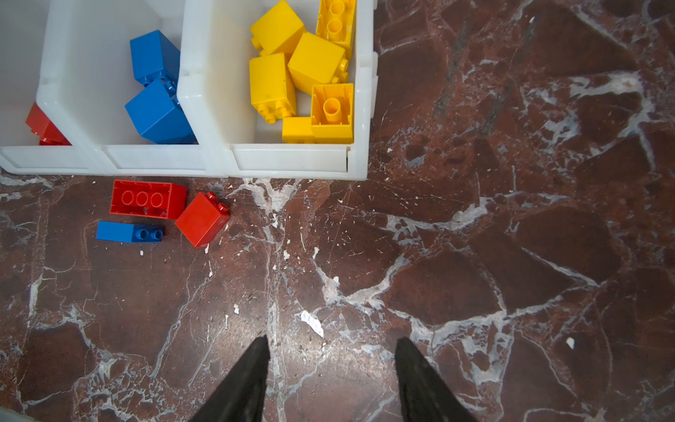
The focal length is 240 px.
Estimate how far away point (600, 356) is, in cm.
17.8
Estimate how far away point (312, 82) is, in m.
0.20
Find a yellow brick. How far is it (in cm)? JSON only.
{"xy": [317, 65], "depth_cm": 19.6}
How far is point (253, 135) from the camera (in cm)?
23.0
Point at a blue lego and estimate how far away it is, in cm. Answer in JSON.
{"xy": [118, 232], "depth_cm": 21.6}
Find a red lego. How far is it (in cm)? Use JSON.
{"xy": [205, 216], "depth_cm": 22.1}
